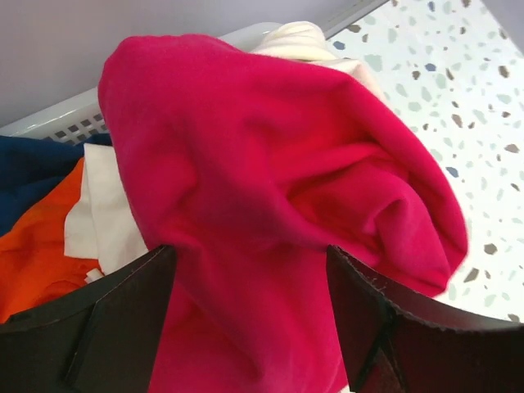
Rotate the picture 90 degrees clockwise: which edge, top or bottom, is the orange t-shirt at pixel (37, 274) now closer to?
Top.
Which direction, left or right, would a camera pan that heads toward the white basket at pixel (75, 119)?
Left.
Would a small pan to the right move the orange t-shirt at pixel (37, 274) closer to the edge of the picture?
Yes.
